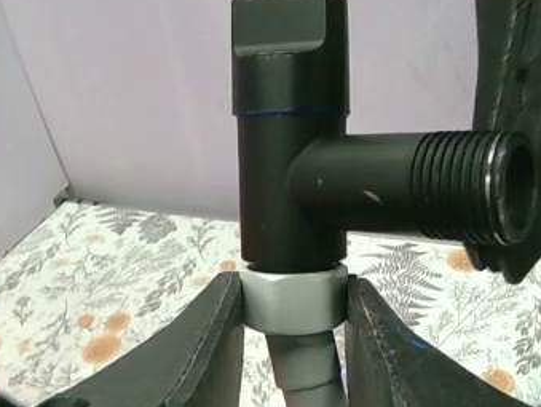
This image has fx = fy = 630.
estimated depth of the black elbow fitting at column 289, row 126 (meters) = 0.127
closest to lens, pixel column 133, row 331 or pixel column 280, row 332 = pixel column 280, row 332
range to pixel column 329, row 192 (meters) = 0.123
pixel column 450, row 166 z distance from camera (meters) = 0.109
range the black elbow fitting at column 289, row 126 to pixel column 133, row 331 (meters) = 0.596
